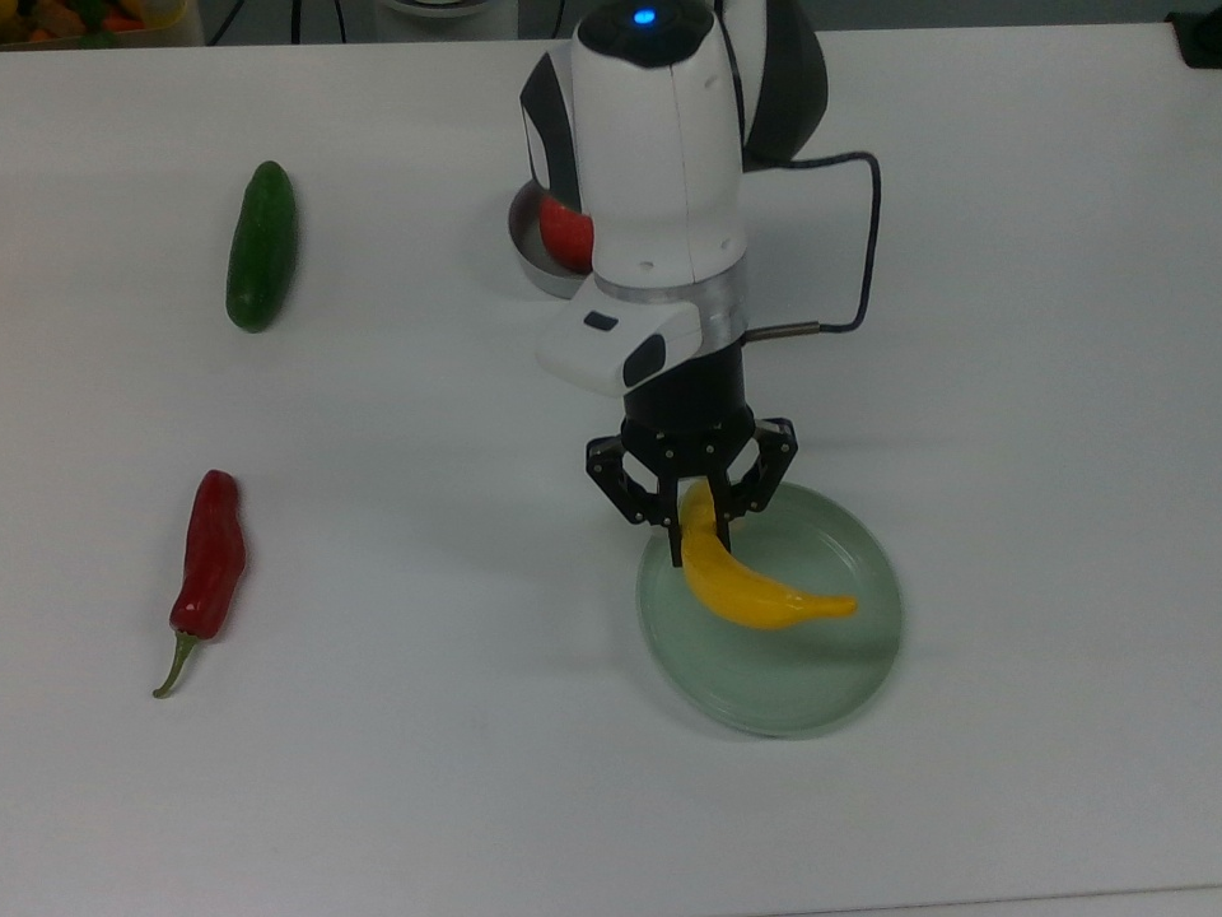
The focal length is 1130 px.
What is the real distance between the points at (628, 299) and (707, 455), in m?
0.13
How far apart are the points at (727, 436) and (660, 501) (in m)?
0.07
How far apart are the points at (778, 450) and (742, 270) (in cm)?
13.3
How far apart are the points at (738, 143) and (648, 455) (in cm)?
20.8
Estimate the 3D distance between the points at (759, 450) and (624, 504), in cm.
9.4
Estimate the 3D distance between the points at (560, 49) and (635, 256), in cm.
14.3
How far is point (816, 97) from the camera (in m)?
0.67
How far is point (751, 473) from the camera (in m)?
0.74
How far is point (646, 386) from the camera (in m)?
0.67
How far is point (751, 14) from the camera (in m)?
0.65
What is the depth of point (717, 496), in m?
0.73
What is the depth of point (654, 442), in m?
0.71
